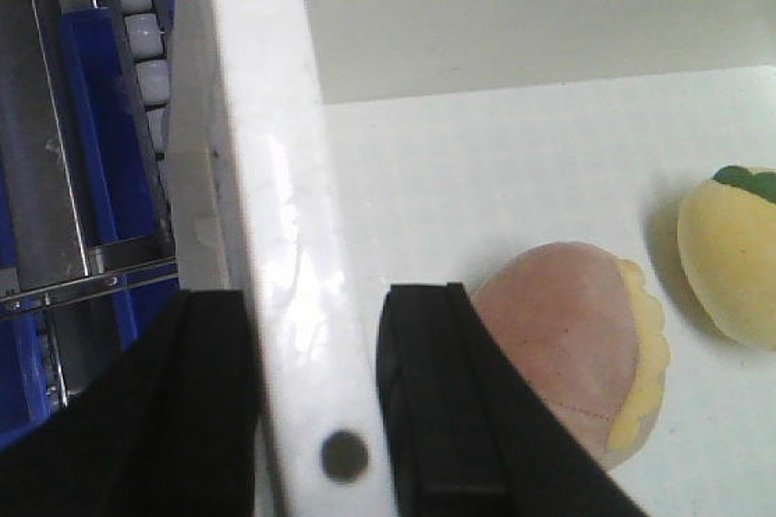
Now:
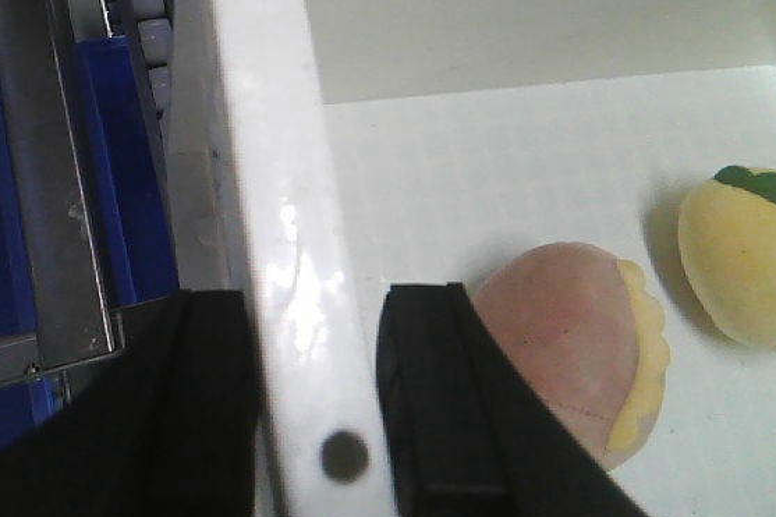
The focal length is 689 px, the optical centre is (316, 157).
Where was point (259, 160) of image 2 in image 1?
moved
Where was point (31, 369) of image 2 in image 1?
[10, 294]
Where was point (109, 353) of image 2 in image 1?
[85, 277]
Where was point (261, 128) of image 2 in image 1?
moved
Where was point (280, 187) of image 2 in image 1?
moved
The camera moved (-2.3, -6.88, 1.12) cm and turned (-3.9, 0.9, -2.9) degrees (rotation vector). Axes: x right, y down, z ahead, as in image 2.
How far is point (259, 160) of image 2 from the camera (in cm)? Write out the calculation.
In image 1: it moved, so can't triangulate
Depth by eye ≈ 10.1 cm
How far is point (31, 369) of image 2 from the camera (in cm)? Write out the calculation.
In image 1: (10, 294)
Lens distortion: small
Without the rotation = (10, 294) rotated by (3.9, -0.9, 2.9) degrees = (-5, 231)
Shift in y = 231 - 369 = -138 px
Pixels from centre = 231 - 157 = 74 px
Depth = (focal length × move down - pixels from centre × move ahead) / shift = (689 × (-6.88) - 74 × 1.12) / (-138) = (-4740.32 - 82.88) / (-138) = -4823.2 / (-138) = 35.0 cm
